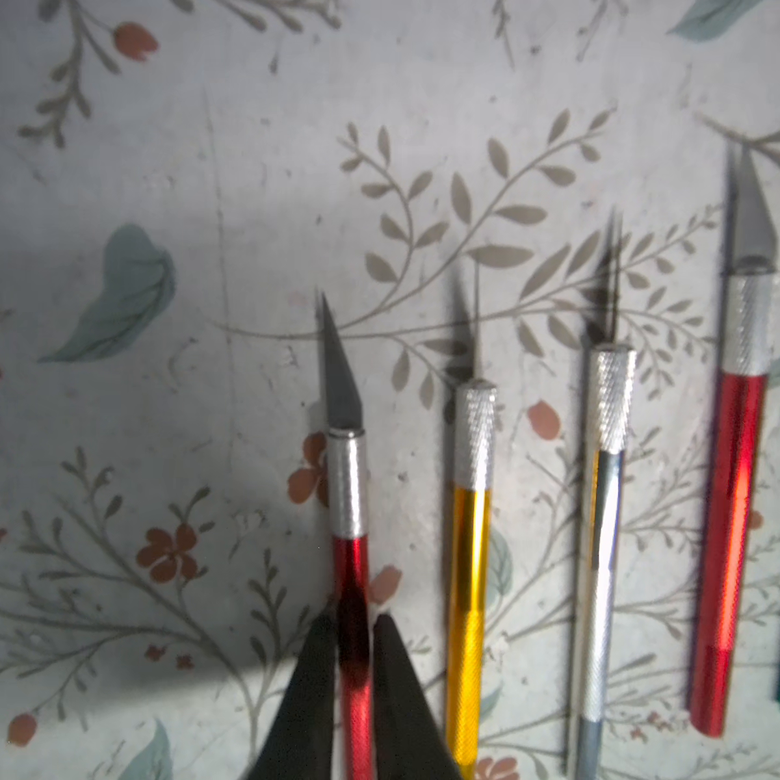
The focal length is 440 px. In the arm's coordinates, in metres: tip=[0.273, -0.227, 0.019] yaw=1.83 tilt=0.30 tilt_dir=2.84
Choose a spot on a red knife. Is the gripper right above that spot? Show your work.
Red knife: at (351, 573)
Going straight down, the gripper lands at: (349, 637)
Error right in the image ≈ 0.000 m
Error up in the image ≈ 0.016 m
Image right, in the arm's axes = (cos(yaw), sin(yaw)) = (cos(1.83), sin(1.83)) = (-0.256, 0.967)
Image up, in the arm's axes = (-sin(yaw), cos(yaw)) = (-0.967, -0.256)
Move = error right × image right + error up × image up = 0.000 × (-0.256, 0.967) + 0.016 × (-0.967, -0.256) = (-0.015, -0.004) m
Goal = tip + move = (0.273, -0.227) + (-0.015, -0.004) = (0.258, -0.231) m
Distance to move = √((-0.015)² + (-0.004)²) = 0.016 m
Lined up (within 0.02 m)? 0.016 < 0.02, so yes
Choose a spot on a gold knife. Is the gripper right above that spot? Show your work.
Gold knife: at (468, 573)
Going straight down, the gripper lands at: (349, 637)
Error right in the image ≈ 0.024 m
Error up in the image ≈ 0.014 m
Image right, in the arm's axes = (cos(yaw), sin(yaw)) = (cos(1.83), sin(1.83)) = (-0.256, 0.967)
Image up, in the arm's axes = (-sin(yaw), cos(yaw)) = (-0.967, -0.256)
Move = error right × image right + error up × image up = 0.024 × (-0.256, 0.967) + 0.014 × (-0.967, -0.256) = (-0.020, 0.020) m
Goal = tip + move = (0.273, -0.227) + (-0.020, 0.020) = (0.253, -0.207) m
Distance to move = √((-0.020)² + 0.020²) = 0.028 m
Lined up (within 0.02 m)? 0.028 ≥ 0.02, so no
